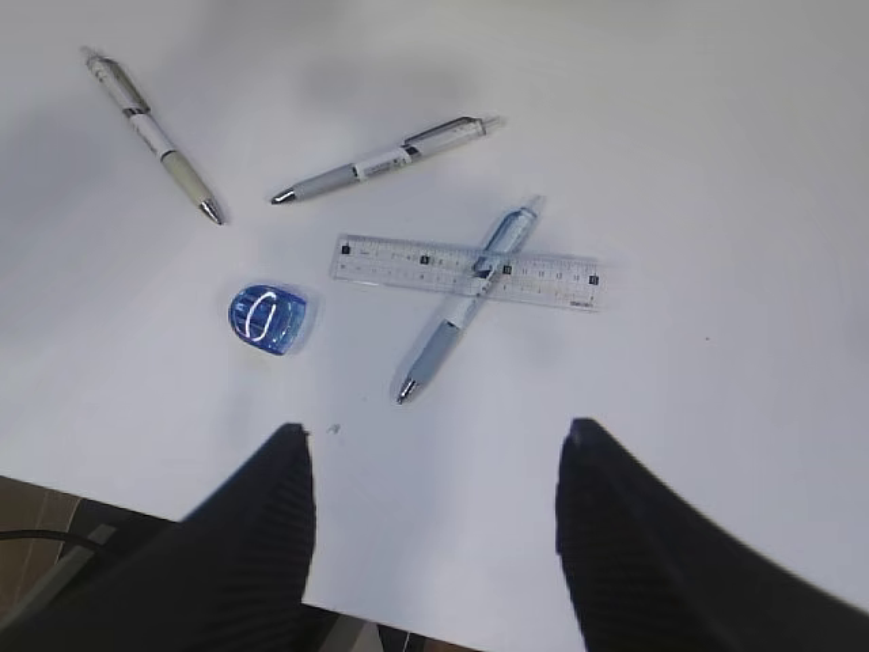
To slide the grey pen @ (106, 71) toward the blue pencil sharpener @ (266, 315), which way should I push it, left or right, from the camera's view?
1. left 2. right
2
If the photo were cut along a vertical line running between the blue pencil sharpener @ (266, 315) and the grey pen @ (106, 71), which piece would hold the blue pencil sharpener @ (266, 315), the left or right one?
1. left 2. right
2
